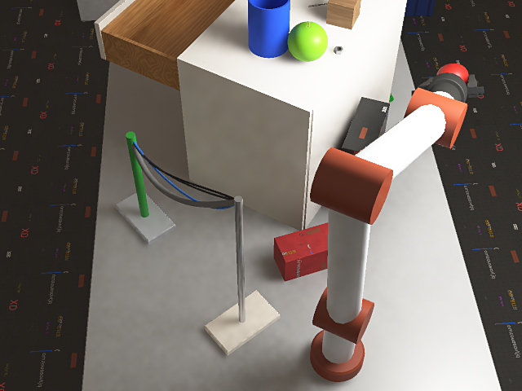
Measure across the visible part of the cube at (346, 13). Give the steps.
Real span ≈ 6.1 cm
Edges: (327, 11), (358, 15)
Span in pixels = √((358 − 327)² + (15 − 11)²) = 31 px
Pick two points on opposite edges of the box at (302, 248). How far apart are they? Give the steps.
Real span ≈ 8.9 cm
Edges: (298, 231), (310, 273)
Span in pixels = √((310 − 298)² + (273 − 231)²) = 44 px
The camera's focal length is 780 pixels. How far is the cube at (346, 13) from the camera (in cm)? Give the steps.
Depth = focal length × real span ÷ span in pixels = 780 × 6.1 ÷ 31 = 153.5 cm
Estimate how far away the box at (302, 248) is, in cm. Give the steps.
Depth = focal length × real span ÷ span in pixels = 780 × 8.9 ÷ 44 = 157.8 cm
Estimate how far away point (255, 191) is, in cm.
164.2
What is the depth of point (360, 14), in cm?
156.4
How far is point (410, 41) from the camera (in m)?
3.11
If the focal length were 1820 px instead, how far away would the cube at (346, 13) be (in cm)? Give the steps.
Depth = focal length × real span ÷ span in pixels = 1820 × 6.1 ÷ 31 = 358.1 cm
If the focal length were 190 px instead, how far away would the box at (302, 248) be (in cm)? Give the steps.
Depth = focal length × real span ÷ span in pixels = 190 × 8.9 ÷ 44 = 38.4 cm
